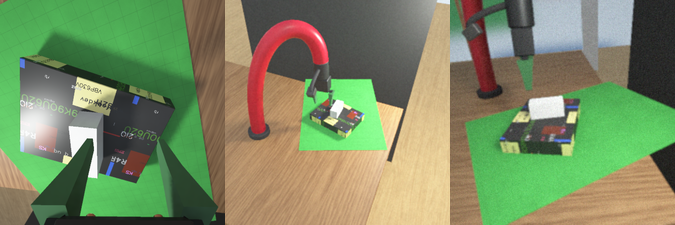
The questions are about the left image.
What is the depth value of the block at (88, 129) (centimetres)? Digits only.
17.8
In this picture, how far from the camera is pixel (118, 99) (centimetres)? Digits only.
19.9
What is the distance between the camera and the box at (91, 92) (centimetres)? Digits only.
20.0
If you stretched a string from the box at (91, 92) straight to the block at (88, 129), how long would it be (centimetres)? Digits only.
4.9
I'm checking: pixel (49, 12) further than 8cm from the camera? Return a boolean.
true
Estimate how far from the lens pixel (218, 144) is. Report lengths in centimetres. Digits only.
24.8
